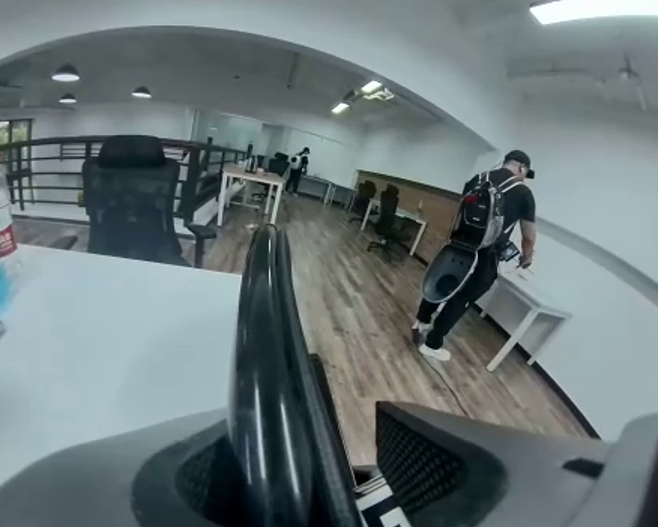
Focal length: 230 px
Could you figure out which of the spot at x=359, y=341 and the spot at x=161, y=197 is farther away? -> the spot at x=359, y=341
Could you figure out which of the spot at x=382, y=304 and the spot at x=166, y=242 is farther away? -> the spot at x=382, y=304
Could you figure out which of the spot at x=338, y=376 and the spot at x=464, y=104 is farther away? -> the spot at x=464, y=104
